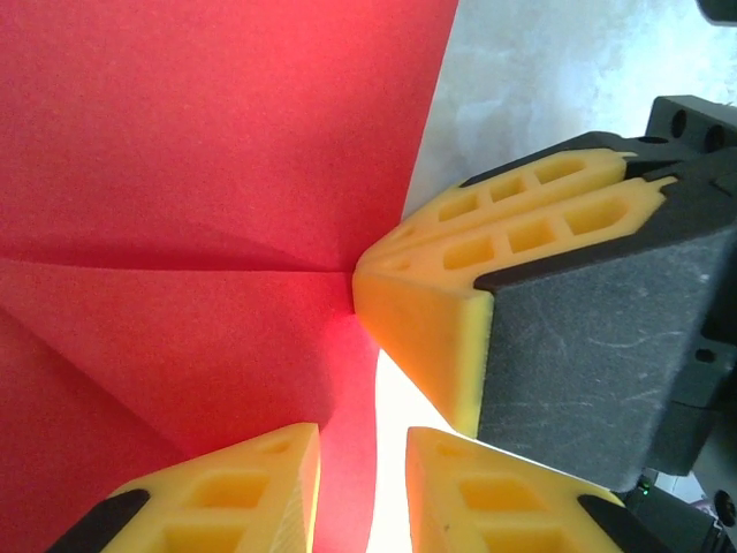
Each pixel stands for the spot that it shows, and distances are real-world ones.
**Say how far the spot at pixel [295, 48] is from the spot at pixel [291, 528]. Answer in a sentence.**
They're about 8 cm apart.

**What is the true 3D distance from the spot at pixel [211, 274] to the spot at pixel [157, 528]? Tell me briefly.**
Around 4 cm, point to point.

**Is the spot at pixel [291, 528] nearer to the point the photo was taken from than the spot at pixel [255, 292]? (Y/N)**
Y

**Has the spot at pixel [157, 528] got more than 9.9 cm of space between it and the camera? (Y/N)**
N

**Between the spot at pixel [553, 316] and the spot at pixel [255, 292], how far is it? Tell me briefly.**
5 cm or so.

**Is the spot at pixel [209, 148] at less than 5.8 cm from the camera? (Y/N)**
N

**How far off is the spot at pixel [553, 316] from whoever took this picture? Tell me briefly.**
Roughly 7 cm from the viewpoint.

